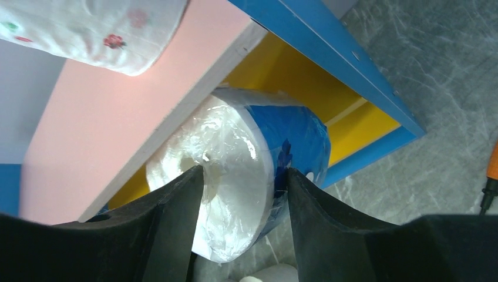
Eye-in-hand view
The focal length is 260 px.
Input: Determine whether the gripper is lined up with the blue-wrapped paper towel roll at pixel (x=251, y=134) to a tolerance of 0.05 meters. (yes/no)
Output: yes
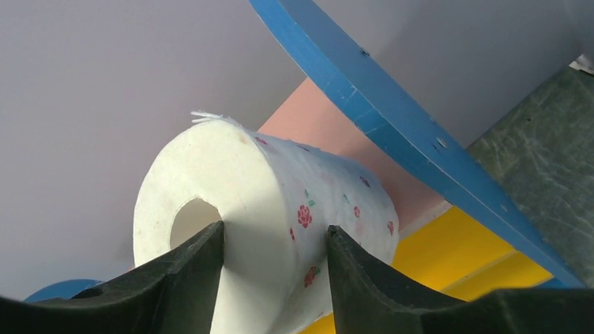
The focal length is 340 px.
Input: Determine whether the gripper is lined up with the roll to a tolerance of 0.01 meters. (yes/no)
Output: no
